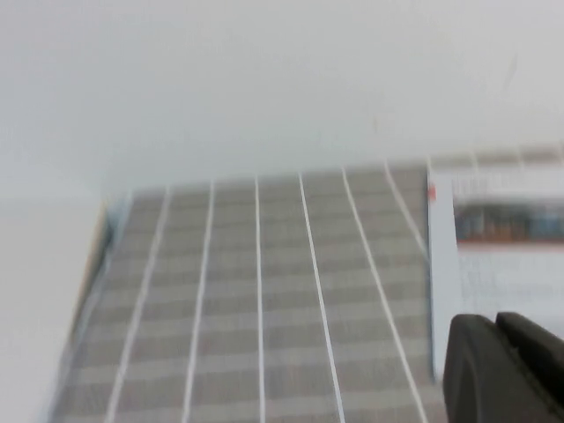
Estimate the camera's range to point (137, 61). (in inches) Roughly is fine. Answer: ~20 in.
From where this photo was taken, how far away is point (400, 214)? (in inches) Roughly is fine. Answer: ~22 in.
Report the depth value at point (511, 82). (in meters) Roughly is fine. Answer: ~0.59 m.
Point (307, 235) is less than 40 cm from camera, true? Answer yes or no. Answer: No.
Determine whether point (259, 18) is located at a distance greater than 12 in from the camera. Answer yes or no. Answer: Yes.
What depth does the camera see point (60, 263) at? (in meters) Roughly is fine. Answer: ~0.53 m.
